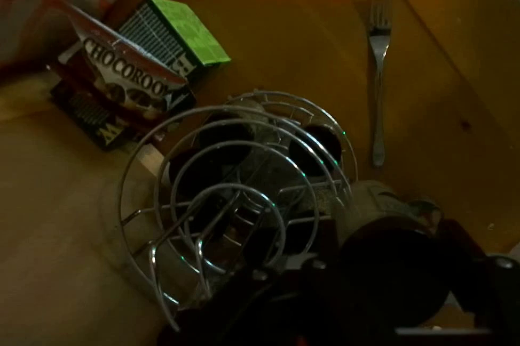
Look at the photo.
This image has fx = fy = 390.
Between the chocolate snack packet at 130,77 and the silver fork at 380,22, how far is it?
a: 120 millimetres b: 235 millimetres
b
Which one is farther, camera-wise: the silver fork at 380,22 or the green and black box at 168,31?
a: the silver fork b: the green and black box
a
